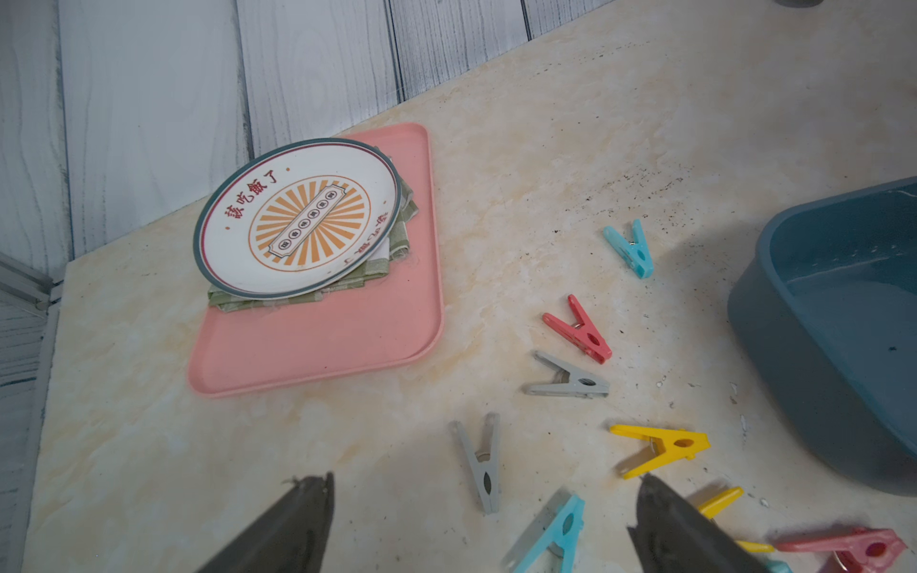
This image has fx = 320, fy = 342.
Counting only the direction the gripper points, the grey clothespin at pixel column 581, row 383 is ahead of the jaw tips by 11.4 centimeters.
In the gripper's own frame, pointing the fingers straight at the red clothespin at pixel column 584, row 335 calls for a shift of 8.5 centimeters right and 4.0 centimeters down.
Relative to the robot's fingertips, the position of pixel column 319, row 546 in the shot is lower.
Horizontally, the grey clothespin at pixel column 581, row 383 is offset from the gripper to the right.
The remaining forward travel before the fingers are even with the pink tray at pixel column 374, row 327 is 17.2 centimeters.
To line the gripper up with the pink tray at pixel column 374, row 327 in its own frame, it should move 8.0 centimeters left and 5.3 centimeters down.
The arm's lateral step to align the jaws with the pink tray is 8.0 centimeters left.
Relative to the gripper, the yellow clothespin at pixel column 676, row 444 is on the right.
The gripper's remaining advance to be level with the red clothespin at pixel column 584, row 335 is 13.8 centimeters.
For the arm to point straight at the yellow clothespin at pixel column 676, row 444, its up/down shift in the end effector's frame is 7.9 centimeters down.
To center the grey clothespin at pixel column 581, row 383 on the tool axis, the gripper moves 7.9 centimeters right and 6.1 centimeters down.
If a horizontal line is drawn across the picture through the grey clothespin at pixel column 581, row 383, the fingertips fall below it.
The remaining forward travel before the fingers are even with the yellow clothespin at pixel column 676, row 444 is 8.0 centimeters.
